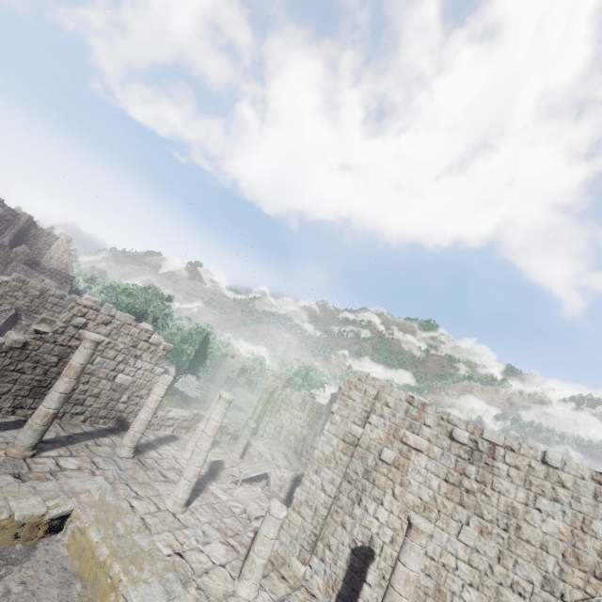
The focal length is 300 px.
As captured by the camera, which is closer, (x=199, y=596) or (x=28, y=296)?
(x=199, y=596)

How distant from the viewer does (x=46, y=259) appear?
43094 millimetres

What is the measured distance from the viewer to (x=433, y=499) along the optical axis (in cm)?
930

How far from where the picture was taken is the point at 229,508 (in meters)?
11.9

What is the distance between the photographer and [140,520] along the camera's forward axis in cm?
873

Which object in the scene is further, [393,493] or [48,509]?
[393,493]

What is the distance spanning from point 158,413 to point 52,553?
9260 millimetres

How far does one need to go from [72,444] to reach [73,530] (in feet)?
14.7

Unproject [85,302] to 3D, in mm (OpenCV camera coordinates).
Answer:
(-8634, 56, 12039)

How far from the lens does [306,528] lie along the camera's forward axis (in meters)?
10.2

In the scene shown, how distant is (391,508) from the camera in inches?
379

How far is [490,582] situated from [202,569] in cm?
770

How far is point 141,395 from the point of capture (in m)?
14.7

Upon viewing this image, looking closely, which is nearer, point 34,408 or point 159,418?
point 34,408

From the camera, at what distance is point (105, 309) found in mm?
12539

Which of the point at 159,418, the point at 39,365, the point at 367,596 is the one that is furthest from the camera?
the point at 159,418

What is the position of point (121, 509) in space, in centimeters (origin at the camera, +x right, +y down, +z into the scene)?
(-489, 568, 821)

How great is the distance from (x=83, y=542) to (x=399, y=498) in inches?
342

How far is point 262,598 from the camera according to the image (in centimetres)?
812

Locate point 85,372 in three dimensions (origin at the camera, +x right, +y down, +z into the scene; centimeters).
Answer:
(-895, 294, 1248)

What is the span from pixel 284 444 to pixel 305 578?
40.4 feet

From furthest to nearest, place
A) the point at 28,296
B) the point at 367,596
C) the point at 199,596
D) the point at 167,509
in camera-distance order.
the point at 28,296
the point at 167,509
the point at 367,596
the point at 199,596

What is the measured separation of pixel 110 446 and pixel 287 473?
10.8 metres
